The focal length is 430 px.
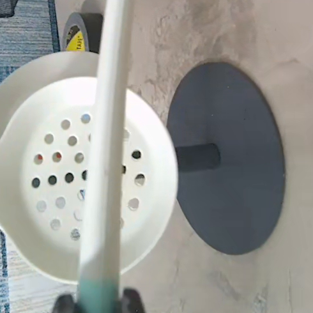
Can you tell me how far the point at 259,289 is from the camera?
1.138 ft

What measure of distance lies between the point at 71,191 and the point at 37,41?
577 mm

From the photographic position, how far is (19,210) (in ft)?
0.794

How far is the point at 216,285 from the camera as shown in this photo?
1.278ft

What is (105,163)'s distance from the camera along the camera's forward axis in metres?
0.102

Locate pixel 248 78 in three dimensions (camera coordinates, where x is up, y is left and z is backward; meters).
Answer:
(0.055, -0.065, -0.324)

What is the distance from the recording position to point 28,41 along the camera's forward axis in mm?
749

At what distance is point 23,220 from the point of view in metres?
0.241

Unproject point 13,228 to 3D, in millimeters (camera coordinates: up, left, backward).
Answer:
(-36, 79, -237)

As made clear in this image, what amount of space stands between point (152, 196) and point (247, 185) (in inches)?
4.51

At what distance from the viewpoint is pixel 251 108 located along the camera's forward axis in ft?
1.056

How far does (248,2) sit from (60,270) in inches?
8.45

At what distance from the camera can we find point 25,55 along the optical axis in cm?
74.1

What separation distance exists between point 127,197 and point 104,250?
0.155m

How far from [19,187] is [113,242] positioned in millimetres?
167

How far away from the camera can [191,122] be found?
38.5cm

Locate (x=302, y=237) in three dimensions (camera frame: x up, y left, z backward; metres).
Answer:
(-0.045, -0.090, -0.305)

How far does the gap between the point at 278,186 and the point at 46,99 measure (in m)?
0.167
